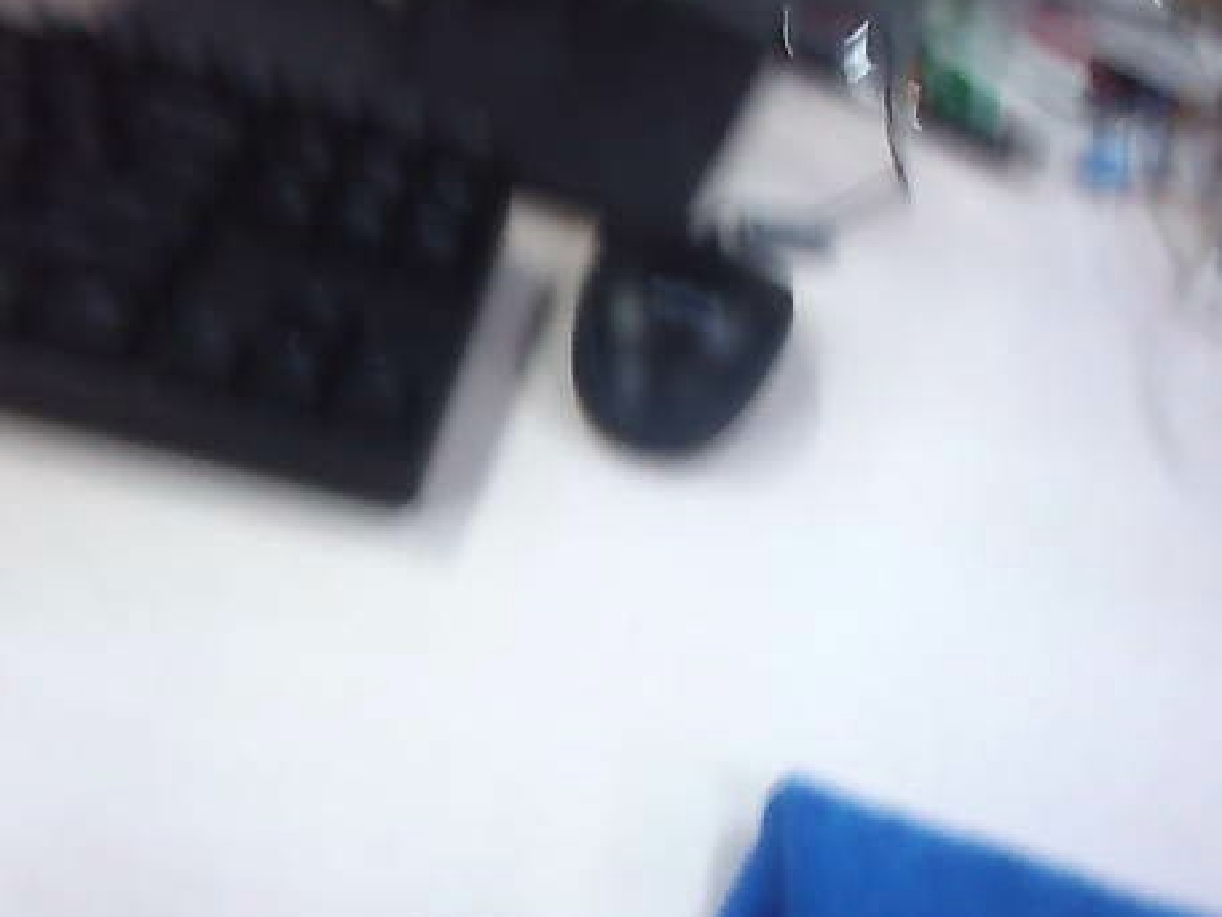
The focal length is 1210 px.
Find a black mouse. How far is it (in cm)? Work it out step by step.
Location: (679, 325)
Opposite edges: (580, 308), (766, 376)
Size in pixels = √((766 - 580)² + (376 - 308)²) = 198 px
Real size ≈ 5.5 cm
Depth = focal length × real size / size in pixels = 1210 × 5.5 / 198 = 33.6 cm
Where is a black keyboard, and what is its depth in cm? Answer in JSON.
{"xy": [71, 226], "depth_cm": 29.0}
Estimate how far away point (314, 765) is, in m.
0.237
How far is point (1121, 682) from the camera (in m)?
0.311
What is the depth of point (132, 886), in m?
0.211
